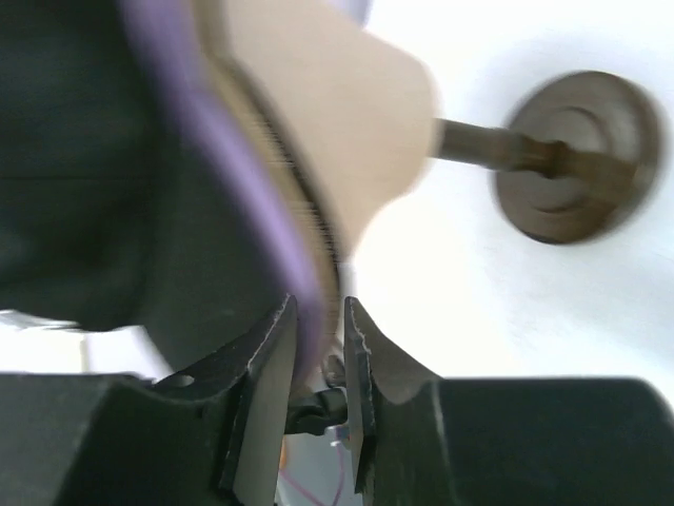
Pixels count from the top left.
Along the camera's viewing axis, the surface at 539,139 is 379 mm out.
Seen from the camera, of the surface at 243,218 and the surface at 367,443 the further one is the surface at 243,218.
The surface at 278,230 lies at a distance from the surface at 367,443 of about 92 mm.
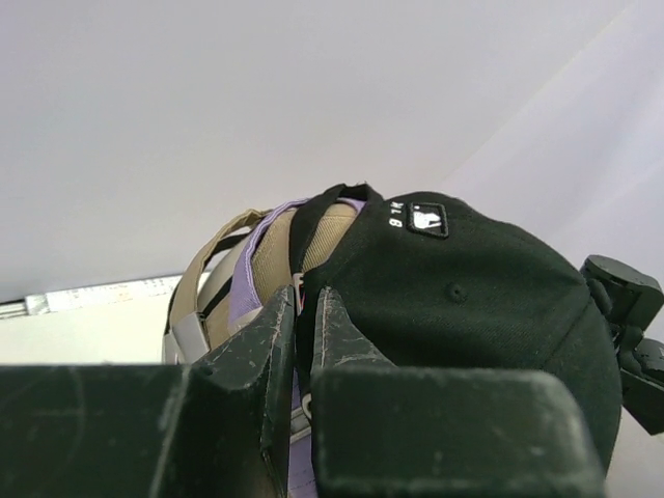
Along the camera's viewing axis, the surface at 57,257 is 495 mm out.
Seen from the camera, of the surface at 258,48 and the surface at 482,341 the further one is the surface at 258,48.
The surface at 258,48 lies at a distance from the surface at 432,153 of about 471 mm.
